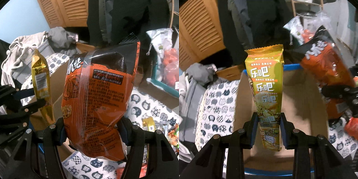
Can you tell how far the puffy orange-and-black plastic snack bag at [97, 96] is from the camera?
Around 0.075 meters

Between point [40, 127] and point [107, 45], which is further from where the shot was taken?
Point [107, 45]

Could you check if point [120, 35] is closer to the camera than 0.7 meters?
Yes

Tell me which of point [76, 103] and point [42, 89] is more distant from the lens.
Point [42, 89]

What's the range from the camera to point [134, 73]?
Around 0.070 meters

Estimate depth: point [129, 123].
Around 0.079 meters

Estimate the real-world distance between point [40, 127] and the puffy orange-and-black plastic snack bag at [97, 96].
Around 0.312 meters

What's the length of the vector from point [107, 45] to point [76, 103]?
Around 0.558 meters

